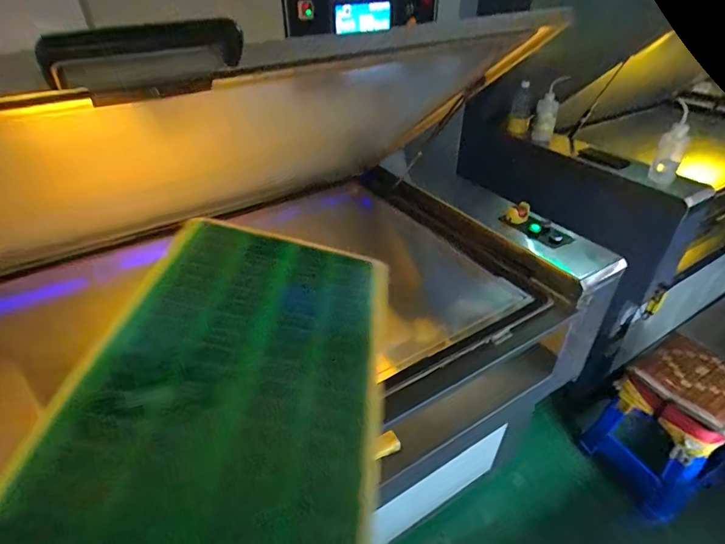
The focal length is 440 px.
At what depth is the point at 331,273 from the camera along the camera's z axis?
73.9 cm

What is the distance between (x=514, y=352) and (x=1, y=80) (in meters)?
0.94

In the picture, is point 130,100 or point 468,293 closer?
point 130,100

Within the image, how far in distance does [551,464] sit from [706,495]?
0.71m

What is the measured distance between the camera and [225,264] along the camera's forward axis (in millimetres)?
708

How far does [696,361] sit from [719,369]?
2.61 inches

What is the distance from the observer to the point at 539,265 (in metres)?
1.02

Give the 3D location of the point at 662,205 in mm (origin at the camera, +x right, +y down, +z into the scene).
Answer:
(947, -208, 1385)

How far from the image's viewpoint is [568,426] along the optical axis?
1848mm

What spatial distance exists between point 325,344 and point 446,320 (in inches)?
30.16

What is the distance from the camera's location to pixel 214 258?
709 millimetres

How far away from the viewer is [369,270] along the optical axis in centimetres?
76.9

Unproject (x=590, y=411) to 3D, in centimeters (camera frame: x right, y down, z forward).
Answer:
(94.3, 57.5, 181.7)

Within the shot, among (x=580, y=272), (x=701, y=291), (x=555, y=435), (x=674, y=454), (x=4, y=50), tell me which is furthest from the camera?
(x=701, y=291)

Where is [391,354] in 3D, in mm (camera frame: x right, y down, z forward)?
(74, 207, 1102)

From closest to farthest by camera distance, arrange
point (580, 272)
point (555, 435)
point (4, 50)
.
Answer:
point (4, 50)
point (580, 272)
point (555, 435)

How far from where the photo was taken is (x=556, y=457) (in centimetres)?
179.1

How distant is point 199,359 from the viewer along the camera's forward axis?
56.3 centimetres

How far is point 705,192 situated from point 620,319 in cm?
54.2

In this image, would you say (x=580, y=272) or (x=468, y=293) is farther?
(x=468, y=293)

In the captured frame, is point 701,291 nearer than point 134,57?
No

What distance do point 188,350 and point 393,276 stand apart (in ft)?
2.72

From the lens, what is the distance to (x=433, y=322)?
1.33 meters
